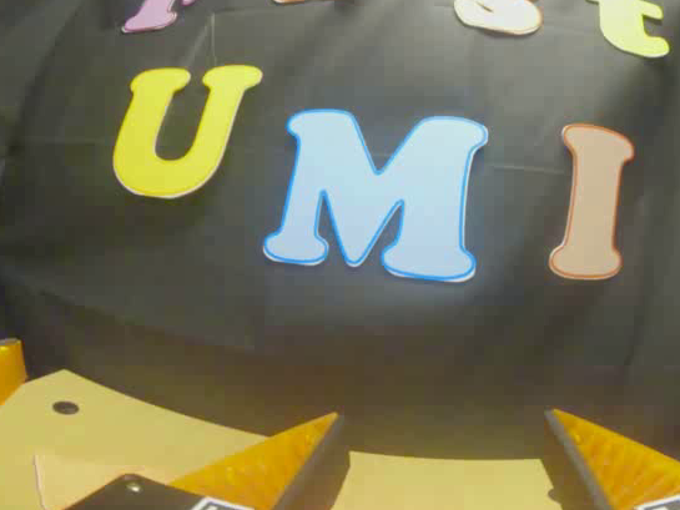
> At what distance from the camera does pixel (661, 79) appear, in centimetres? Number only.
54.7
> How far from the camera would you say pixel (305, 363) is, in centimetres? Number only.
62.7
> Checking: how far is pixel (232, 352) from my camera right now, in centimetres? Number only.
64.5
> camera to pixel (592, 288) distance pls
(in centimetres) Number only.
56.0
> Give me the depth of pixel (478, 457). (in centimetres) Number only.
57.7
> how far pixel (232, 352) from pixel (584, 185)
(in centimetres) Number only.
67.7
> Check: pixel (678, 323) nearer than 40 centimeters to camera? True or false?
False.
